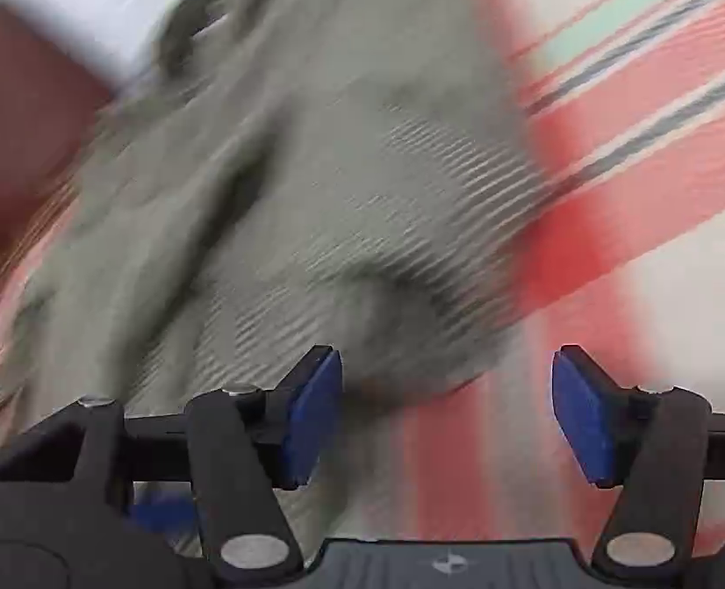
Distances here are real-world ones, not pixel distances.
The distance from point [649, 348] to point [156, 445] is 5 inches.
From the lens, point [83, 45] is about 26 inches away.
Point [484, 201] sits 8 inches from the camera.
